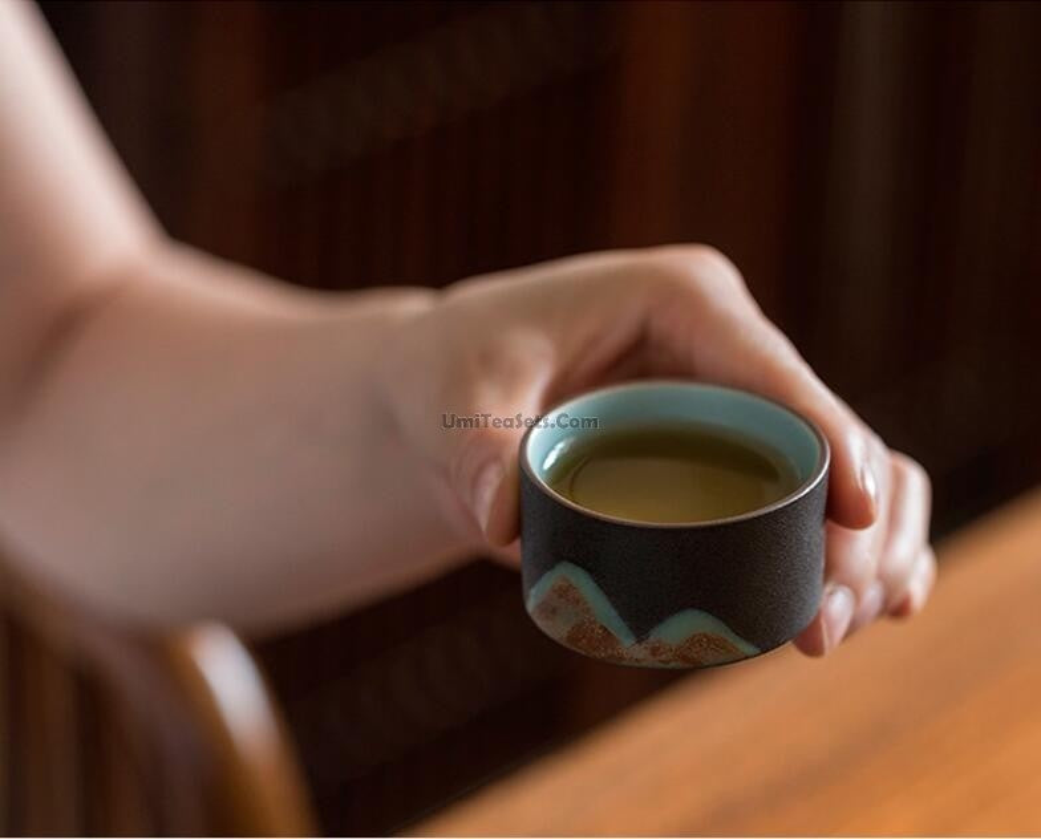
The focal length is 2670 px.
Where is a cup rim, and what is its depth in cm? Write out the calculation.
Pixel: (683, 525)
Opposite edges: (518, 456), (829, 458)
Size in the image = √((829 − 518)² + (458 − 456)²) = 311 px
Physical size ≈ 6.8 cm
Depth = focal length × physical size ÷ size in the image = 2670 × 6.8 ÷ 311 = 58.4 cm
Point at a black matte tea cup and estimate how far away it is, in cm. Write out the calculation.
Pixel: (680, 559)
Opposite edges: (521, 546), (823, 535)
Size in the image = √((823 − 521)² + (546 − 535)²) = 302 px
Physical size ≈ 6.5 cm
Depth = focal length × physical size ÷ size in the image = 2670 × 6.5 ÷ 302 = 57.5 cm
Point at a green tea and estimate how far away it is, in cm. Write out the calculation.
Pixel: (672, 473)
Opposite edges: (550, 473), (797, 475)
Size in the image = √((797 − 550)² + (475 − 473)²) = 247 px
Physical size ≈ 5.6 cm
Depth = focal length × physical size ÷ size in the image = 2670 × 5.6 ÷ 247 = 60.5 cm
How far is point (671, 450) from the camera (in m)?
0.616
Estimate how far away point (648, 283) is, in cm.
66.6
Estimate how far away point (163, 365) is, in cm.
79.5
